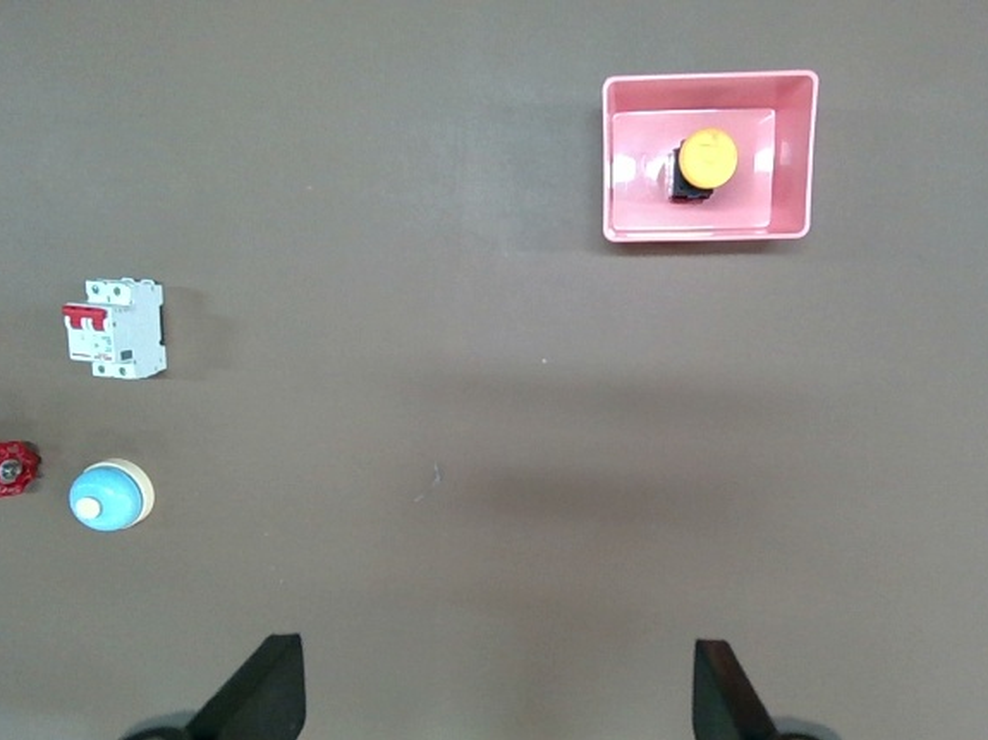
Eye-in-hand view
Q: Would the gripper still be short of the yellow button after advancing 9 in in the direction it points? Return a boolean.
A: true
Q: quick check: the yellow button left or right of the tool tip
A: Right, I think.
Q: In the wrist-mounted camera's frame, is an up or a down shift needed to point at the yellow button?
A: Shift up.
